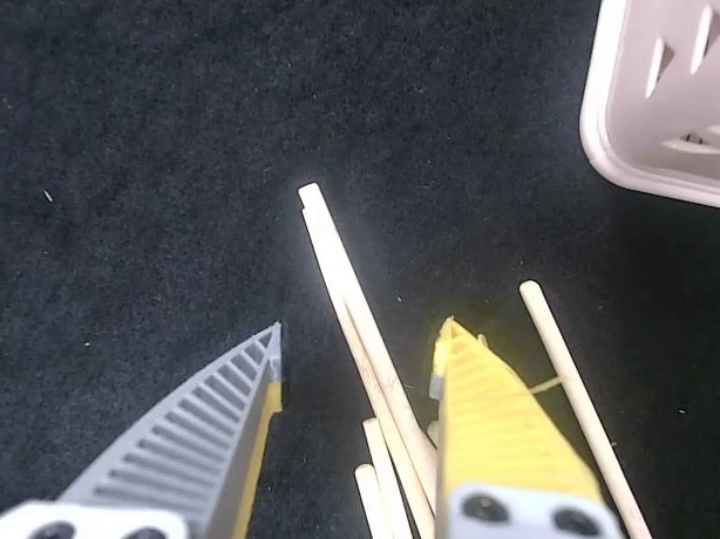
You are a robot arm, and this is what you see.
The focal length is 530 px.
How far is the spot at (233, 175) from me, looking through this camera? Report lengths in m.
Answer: about 0.158 m
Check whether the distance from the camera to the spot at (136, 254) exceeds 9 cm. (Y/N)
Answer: Y
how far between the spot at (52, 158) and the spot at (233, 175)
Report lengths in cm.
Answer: about 5.3 cm
